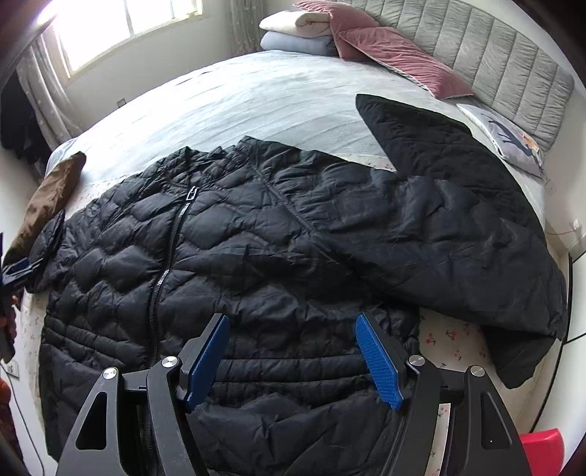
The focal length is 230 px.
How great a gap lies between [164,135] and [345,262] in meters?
0.572

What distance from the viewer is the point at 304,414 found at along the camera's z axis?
15.7 cm

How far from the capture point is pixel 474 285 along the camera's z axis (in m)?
0.184

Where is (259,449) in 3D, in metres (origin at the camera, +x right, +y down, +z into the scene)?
(-0.030, 0.166, 0.140)

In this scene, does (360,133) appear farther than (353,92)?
No

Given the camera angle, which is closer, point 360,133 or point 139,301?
point 139,301

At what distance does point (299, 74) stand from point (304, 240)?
2.661 feet

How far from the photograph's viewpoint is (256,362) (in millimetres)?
197

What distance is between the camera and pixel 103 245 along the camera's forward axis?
0.846 ft

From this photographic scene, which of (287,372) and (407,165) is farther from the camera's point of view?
(407,165)

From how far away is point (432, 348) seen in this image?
21.4 cm

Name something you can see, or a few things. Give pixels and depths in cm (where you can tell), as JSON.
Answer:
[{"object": "black quilted blanket", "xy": [439, 146], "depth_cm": 33.5}, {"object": "black quilted puffer jacket", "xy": [227, 256], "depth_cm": 23.1}, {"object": "grey headboard", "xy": [513, 62]}, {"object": "zip", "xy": [163, 276], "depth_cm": 23.4}]

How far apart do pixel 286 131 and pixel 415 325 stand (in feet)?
1.404

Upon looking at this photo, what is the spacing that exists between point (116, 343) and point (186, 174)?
11.13 inches

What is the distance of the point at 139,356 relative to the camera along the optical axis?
0.643 feet

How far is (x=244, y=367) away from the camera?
194mm

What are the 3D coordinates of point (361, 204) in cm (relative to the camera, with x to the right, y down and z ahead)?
(8.2, -6.4, 26.5)

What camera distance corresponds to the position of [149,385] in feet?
0.185
